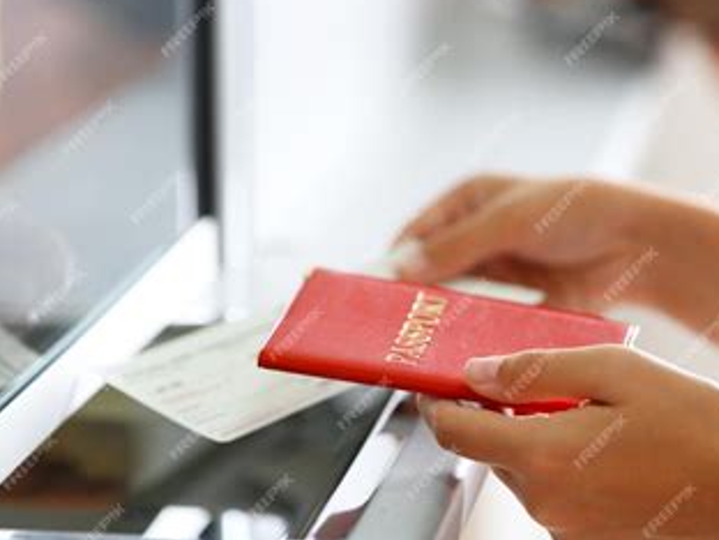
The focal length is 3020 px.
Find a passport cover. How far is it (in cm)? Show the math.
Location: (420, 335)
Endpoints: (277, 331), (627, 340)
Size in the image = √((627 − 277)² + (340 − 331)²) = 350 px
Real size ≈ 12.6 cm
Distance from the camera = focal length × real size ÷ size in the image = 3020 × 12.6 ÷ 350 = 108.7 cm
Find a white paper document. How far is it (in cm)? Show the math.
Location: (236, 377)
Endpoints: (130, 395), (540, 294)
Size in the image = √((540 − 130)² + (395 − 294)²) = 422 px
Real size ≈ 15.8 cm
Distance from the camera = focal length × real size ÷ size in the image = 3020 × 15.8 ÷ 422 = 113.1 cm
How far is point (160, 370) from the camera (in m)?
1.139
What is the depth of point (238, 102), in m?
1.405
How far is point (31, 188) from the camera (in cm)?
117.2
